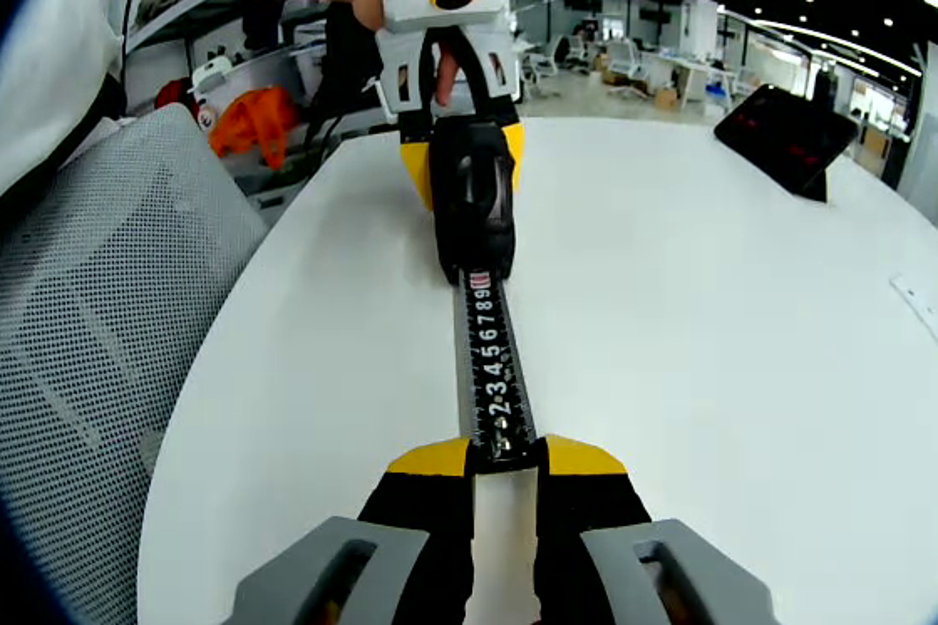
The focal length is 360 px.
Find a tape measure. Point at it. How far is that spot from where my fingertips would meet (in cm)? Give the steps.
Where the fingertips would meet: at (516, 424), depth: about 12.5 cm
Tape measure: at (499, 414), depth: about 12.5 cm
Ahead = object depth - fingertip depth = 12.5 - 12.5 = 0.0 cm
Right of the fingertips: about -0.6 cm
Down from the fingertips: about -0.4 cm
Total distance = sqrt(ahead^2 + right^2 + down^2) = sqrt(0.0^2 + (-0.6)^2 + (-0.4)^2) = 0.7 cm
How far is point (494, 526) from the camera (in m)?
0.099
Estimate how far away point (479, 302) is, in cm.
17.1
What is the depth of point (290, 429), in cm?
12.5
